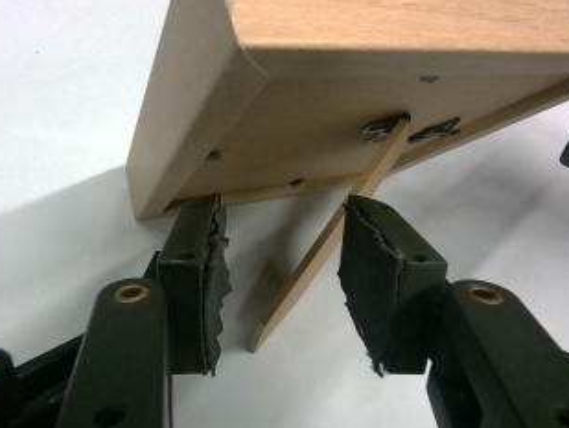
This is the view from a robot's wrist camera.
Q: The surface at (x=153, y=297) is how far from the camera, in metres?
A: around 0.066 m
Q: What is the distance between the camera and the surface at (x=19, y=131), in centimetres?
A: around 16.2 cm
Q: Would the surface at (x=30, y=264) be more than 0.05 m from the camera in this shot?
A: yes
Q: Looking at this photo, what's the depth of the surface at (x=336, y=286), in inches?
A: around 6.7 in
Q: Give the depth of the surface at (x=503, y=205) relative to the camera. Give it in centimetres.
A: around 23.7 cm
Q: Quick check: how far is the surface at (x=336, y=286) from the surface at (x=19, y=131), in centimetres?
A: around 15.1 cm
